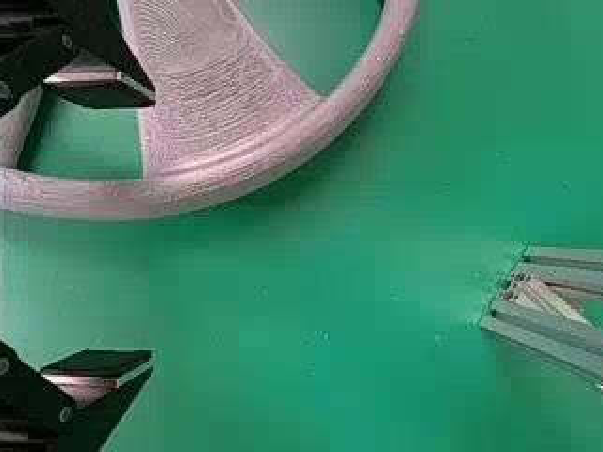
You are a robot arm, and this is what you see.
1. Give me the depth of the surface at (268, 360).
approx. 22.1cm
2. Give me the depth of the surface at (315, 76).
approx. 21.9cm
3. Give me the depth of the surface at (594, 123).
approx. 25.5cm
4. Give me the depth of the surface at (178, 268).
approx. 21.4cm
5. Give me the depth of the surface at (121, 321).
approx. 21.0cm
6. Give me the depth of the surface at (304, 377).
approx. 22.4cm
